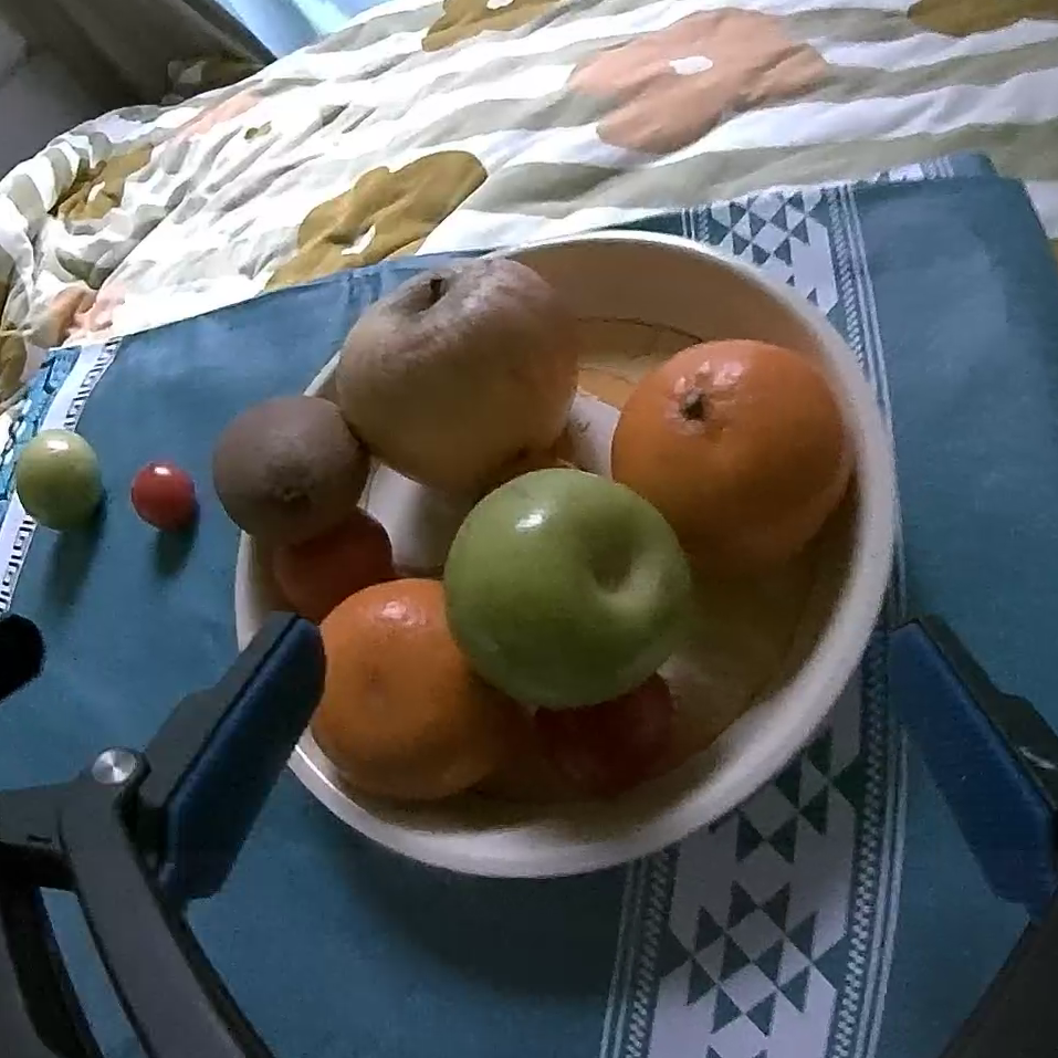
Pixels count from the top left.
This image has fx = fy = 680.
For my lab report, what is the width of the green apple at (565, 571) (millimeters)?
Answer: 50 mm
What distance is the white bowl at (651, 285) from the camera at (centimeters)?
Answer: 22.8 cm
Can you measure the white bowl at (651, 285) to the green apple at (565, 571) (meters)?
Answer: 0.129 m
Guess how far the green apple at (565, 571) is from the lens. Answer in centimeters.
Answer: 12.7 cm
